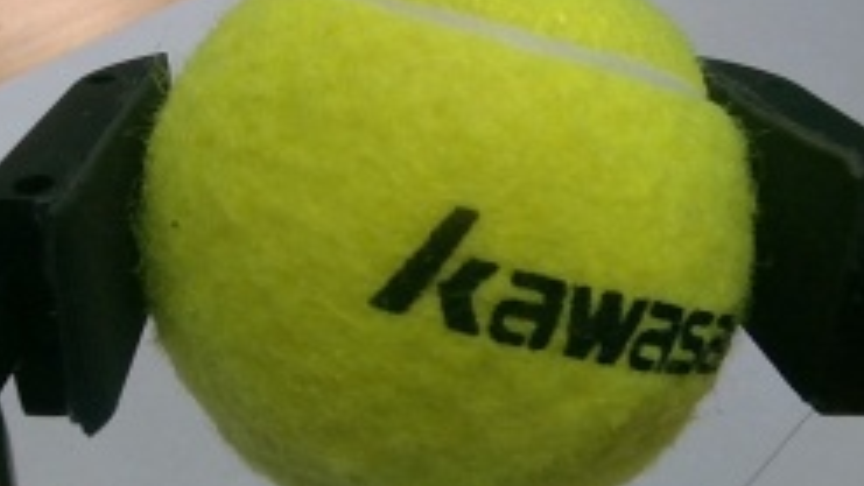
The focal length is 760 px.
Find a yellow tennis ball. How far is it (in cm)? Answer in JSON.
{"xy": [445, 236], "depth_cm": 6.9}
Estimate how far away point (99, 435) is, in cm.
23.2
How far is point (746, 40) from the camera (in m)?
0.361
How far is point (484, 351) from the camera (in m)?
0.071
